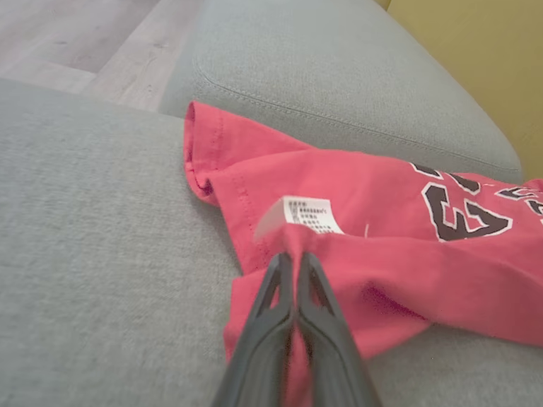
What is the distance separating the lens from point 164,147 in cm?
23.6

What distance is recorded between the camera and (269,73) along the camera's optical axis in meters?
0.449

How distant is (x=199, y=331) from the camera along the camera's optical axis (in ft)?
0.445

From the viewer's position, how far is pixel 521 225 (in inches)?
8.43

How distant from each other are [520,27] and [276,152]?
2.411 ft

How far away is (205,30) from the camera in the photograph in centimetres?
53.2

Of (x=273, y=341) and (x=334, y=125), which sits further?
(x=334, y=125)

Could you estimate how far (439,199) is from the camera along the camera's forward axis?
0.709ft

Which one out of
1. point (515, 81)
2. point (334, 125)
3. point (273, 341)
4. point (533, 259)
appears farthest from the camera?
point (515, 81)

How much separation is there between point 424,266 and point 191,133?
15.5cm

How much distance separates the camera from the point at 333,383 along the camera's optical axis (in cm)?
6.2

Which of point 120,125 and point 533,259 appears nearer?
point 533,259

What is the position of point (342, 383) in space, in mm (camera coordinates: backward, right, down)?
(-61, 13, 33)

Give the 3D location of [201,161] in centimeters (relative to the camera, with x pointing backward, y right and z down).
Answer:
(-20.8, -4.1, -2.4)

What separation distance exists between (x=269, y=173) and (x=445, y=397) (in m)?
0.134

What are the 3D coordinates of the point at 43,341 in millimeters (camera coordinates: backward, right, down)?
(-120, -80, 48)

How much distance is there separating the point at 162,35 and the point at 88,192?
1382 millimetres

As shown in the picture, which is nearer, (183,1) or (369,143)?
(369,143)

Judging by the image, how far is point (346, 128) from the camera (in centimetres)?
44.9

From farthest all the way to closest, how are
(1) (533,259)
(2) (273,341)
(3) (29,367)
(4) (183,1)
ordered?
(4) (183,1)
(1) (533,259)
(3) (29,367)
(2) (273,341)

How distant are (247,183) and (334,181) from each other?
0.158 feet

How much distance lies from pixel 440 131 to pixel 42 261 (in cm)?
49.7

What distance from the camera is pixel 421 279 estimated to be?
0.131 metres
